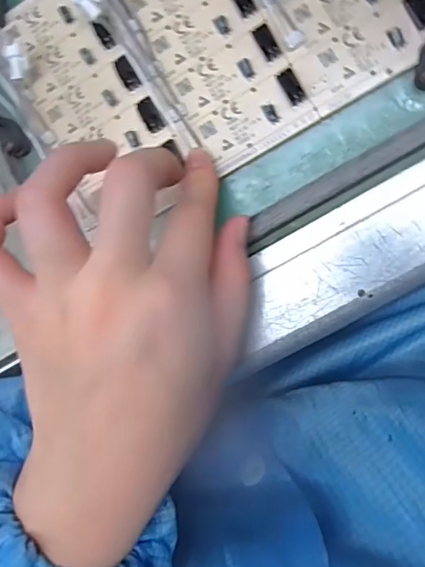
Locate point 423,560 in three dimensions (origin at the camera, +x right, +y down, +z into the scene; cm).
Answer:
(10.5, 13.6, 25.5)

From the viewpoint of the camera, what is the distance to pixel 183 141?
0.778 feet

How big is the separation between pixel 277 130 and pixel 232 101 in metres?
0.03

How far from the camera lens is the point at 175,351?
0.18 m

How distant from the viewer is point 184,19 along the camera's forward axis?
23.1cm

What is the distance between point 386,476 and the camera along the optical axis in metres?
0.28

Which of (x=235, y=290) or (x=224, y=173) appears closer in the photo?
(x=235, y=290)

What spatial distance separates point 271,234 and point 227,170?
0.04 m

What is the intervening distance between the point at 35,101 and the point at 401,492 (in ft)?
0.93

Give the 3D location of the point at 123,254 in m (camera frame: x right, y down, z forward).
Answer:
(-0.031, -0.011, 0.179)

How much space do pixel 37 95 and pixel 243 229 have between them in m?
0.13

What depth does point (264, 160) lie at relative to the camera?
0.763 feet

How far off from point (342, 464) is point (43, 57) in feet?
0.93

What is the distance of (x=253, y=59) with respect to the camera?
0.23 meters

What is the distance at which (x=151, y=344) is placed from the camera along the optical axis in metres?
0.18

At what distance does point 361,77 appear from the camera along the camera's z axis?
217 millimetres

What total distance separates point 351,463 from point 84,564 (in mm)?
170

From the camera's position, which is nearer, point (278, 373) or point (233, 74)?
point (233, 74)

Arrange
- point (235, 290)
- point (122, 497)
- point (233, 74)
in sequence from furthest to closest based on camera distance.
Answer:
point (233, 74), point (235, 290), point (122, 497)

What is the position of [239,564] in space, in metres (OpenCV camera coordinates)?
(0.014, 0.136, 0.258)

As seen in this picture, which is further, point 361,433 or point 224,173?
point 361,433

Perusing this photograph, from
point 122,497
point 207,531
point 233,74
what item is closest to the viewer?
point 122,497

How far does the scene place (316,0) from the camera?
0.710 feet
